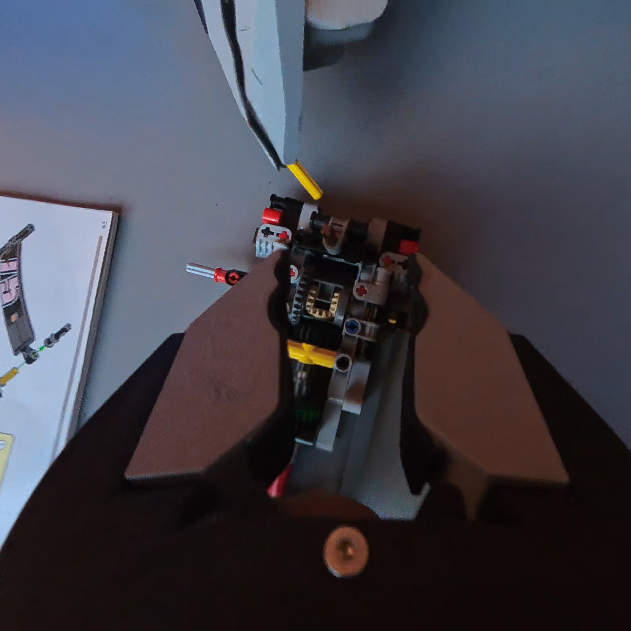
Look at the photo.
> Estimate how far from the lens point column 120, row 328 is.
Approx. 0.204 m.
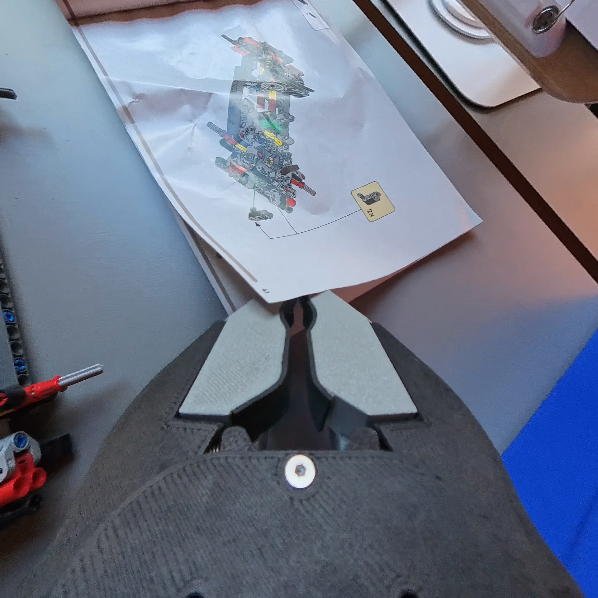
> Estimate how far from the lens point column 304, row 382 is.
Approx. 0.143 m.
